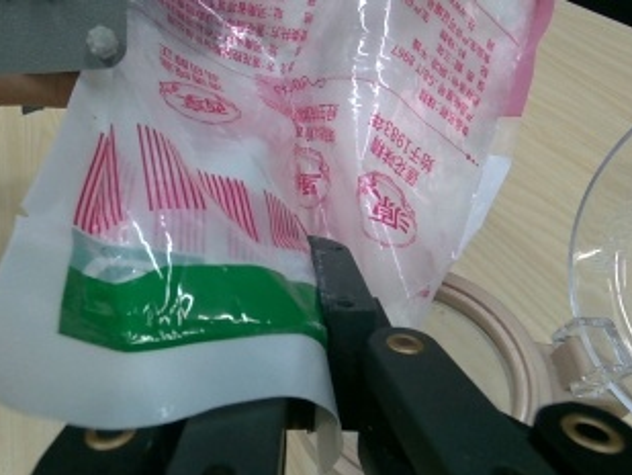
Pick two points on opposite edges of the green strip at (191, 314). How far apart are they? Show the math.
True size ~ 1.3 cm
Opposite edges: (190, 265), (192, 342)
Size in the image = sqrt((192 - 190)**2 + (342 - 265)**2) = 77 px
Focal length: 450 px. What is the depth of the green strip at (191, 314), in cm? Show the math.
Depth = focal length * true size / size in the image = 450 * 1.3 / 77 = 7.6 cm
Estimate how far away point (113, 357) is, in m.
0.067
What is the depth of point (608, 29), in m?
0.411
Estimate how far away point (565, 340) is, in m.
0.132
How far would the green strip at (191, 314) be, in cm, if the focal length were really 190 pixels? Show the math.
Depth = focal length * true size / size in the image = 190 * 1.3 / 77 = 3.2 cm
